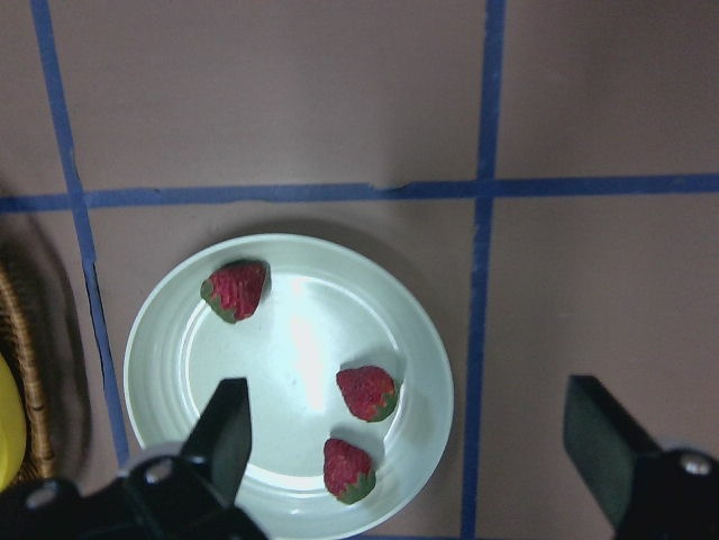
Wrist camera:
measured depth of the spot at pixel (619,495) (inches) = 4
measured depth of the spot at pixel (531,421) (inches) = 12
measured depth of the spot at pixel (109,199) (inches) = 11
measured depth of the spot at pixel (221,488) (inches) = 4
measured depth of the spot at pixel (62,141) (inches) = 11
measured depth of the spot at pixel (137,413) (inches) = 12
